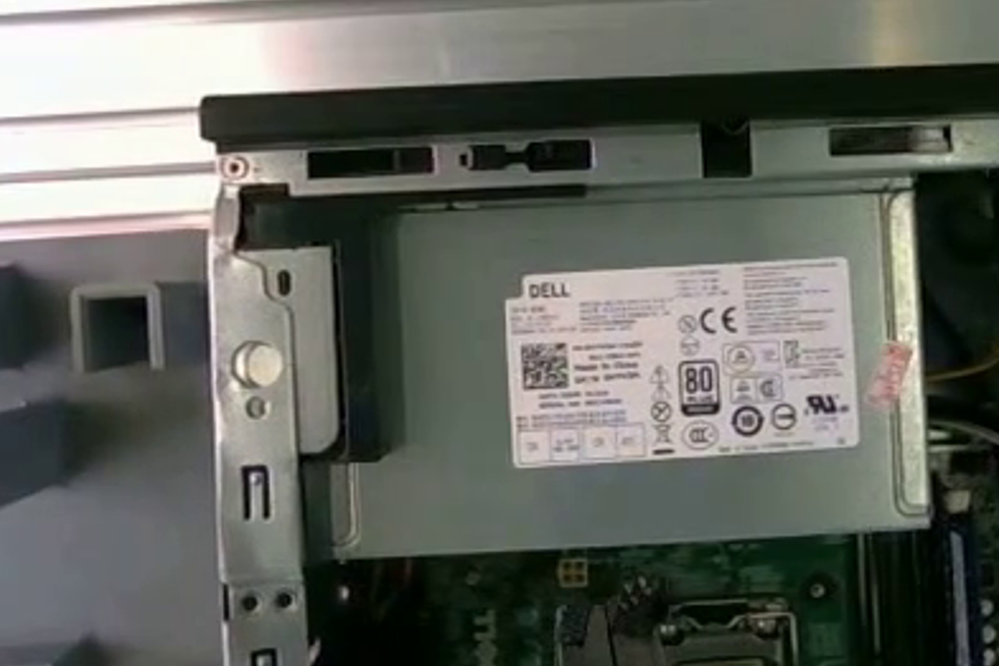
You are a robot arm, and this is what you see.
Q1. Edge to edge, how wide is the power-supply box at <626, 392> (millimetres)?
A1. Approximately 76 millimetres.

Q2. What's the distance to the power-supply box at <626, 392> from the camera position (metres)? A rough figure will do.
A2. Approximately 0.22 metres.

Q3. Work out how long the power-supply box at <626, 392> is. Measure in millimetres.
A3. Approximately 115 millimetres.

